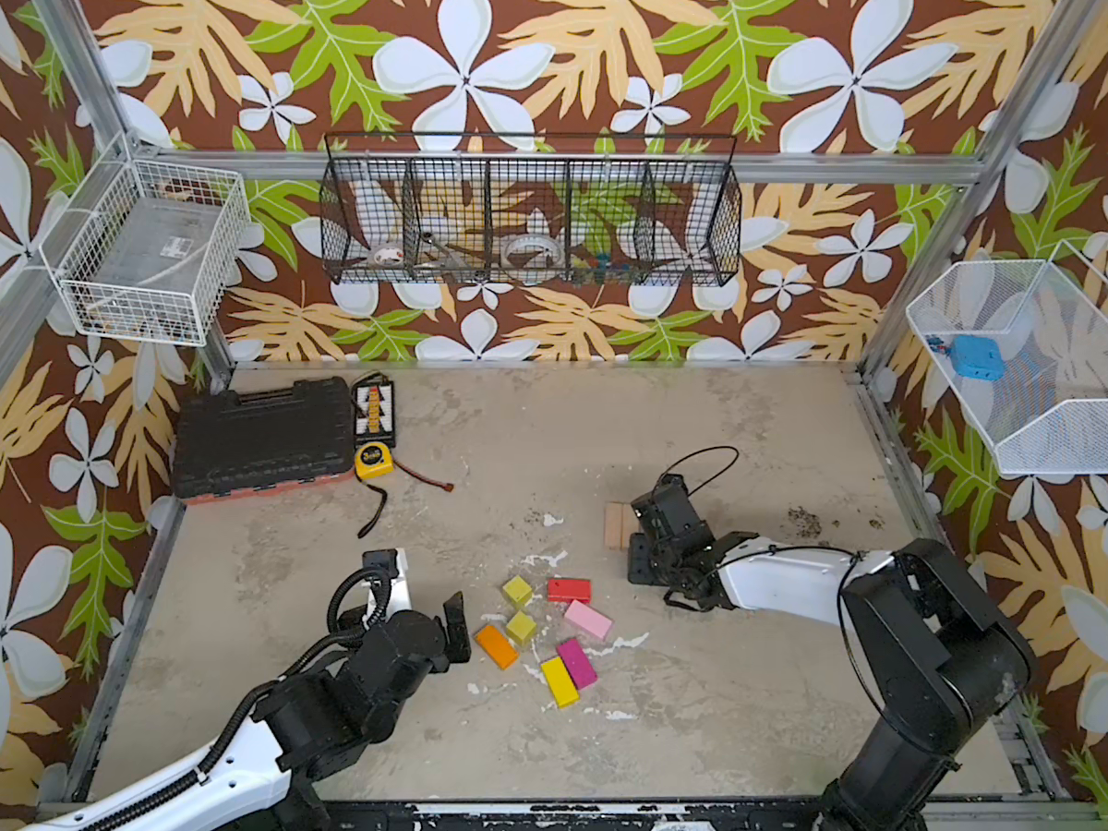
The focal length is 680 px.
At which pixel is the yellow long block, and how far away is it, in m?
(560, 682), 0.866 m
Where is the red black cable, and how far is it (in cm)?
(445, 485), 106.6 cm
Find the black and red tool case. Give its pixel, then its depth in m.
(228, 440), 1.071 m
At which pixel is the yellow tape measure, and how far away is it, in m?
(374, 459), 1.067 m
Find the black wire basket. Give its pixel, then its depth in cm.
(439, 210), 100.2 cm
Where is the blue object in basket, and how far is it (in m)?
(973, 355), 0.876 m
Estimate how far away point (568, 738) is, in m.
0.83
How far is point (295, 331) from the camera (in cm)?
121.5
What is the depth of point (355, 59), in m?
0.85
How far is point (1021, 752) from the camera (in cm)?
85.0
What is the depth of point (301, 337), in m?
1.22
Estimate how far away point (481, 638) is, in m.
0.90
